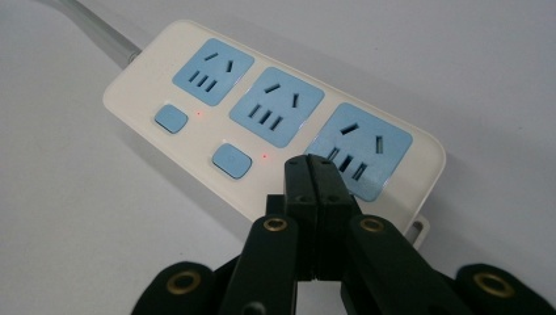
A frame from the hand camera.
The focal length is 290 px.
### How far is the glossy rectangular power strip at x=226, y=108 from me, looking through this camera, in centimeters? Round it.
14 centimeters.

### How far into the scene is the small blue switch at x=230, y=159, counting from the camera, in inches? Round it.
5 inches.

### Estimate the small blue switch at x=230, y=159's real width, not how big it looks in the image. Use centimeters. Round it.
1 centimeter.

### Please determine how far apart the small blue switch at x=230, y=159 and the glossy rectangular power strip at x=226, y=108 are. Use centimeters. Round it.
3 centimeters.

